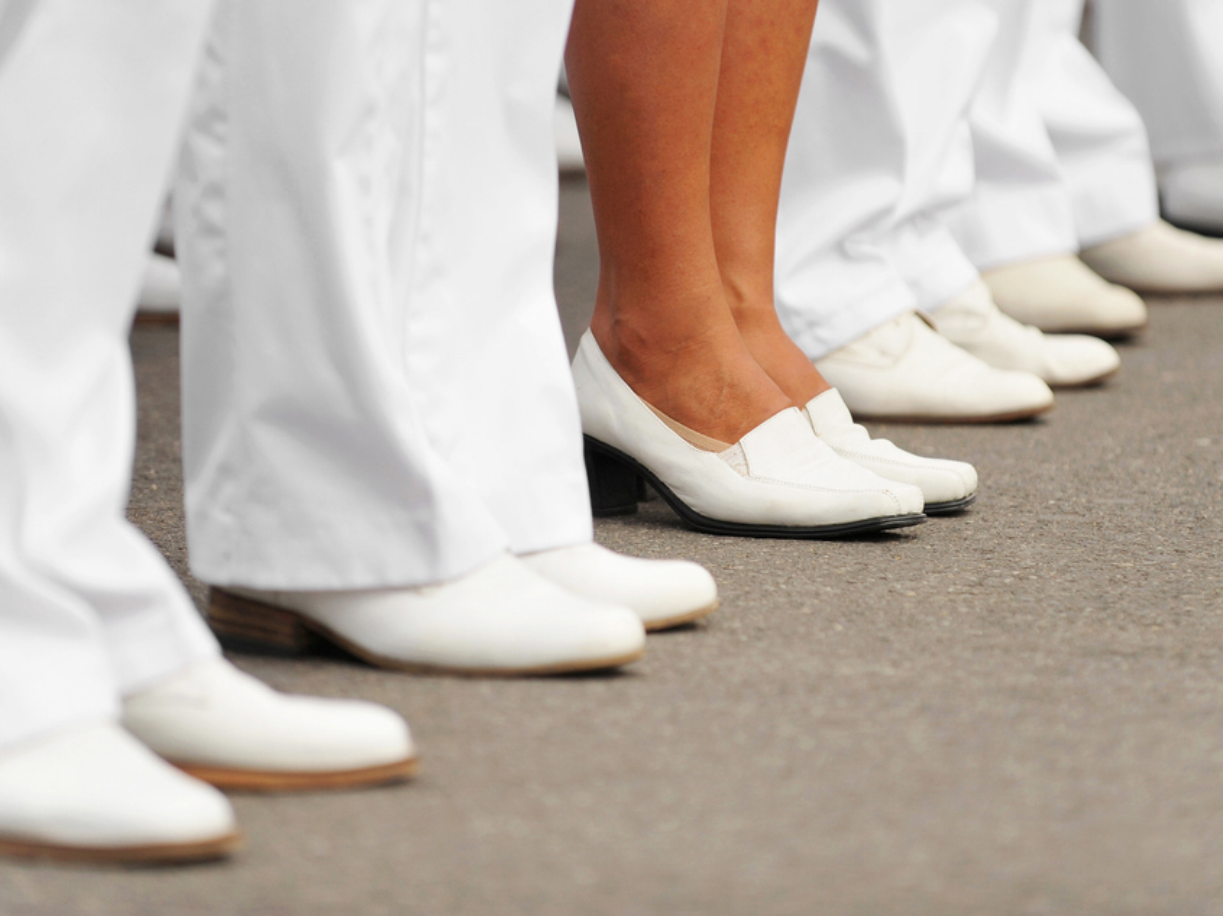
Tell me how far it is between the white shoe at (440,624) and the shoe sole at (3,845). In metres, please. 0.43 metres.
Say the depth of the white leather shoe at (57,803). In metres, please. 2.12 metres.
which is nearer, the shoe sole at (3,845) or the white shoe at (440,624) The shoe sole.
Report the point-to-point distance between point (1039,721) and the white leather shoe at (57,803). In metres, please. 0.70 metres.
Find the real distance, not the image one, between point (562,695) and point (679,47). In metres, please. 0.61 metres.
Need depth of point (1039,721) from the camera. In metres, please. 2.43 metres.
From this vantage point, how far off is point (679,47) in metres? 2.83 metres.
